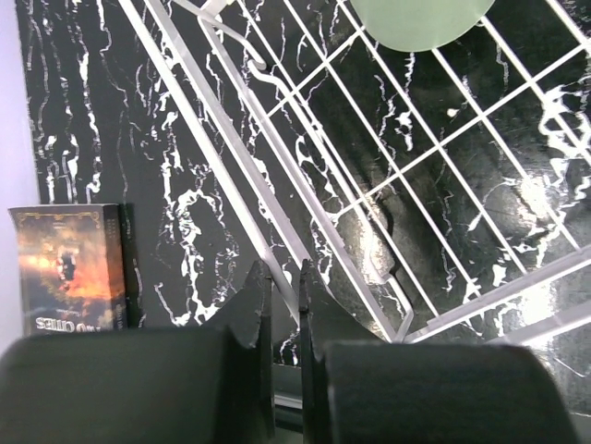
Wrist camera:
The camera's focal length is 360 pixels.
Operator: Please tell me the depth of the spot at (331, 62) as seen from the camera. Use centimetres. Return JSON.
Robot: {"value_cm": 26.8}
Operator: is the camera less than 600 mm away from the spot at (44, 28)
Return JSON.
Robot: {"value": true}
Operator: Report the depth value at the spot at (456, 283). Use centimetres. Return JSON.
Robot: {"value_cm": 24.7}
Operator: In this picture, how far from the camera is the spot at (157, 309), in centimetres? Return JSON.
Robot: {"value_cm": 37.7}
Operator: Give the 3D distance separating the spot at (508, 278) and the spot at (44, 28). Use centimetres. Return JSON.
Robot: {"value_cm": 52.9}
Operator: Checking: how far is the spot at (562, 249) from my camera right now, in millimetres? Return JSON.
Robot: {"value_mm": 218}
